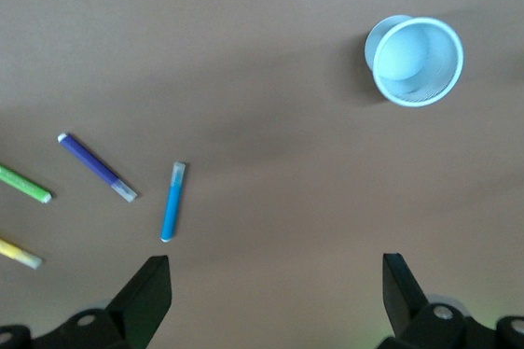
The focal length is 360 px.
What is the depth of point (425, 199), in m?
0.519
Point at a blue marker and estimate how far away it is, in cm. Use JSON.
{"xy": [67, 141], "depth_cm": 49.7}
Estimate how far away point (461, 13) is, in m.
0.433
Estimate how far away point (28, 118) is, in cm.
50.0
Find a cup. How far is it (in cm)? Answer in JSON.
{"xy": [413, 53], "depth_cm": 44.2}
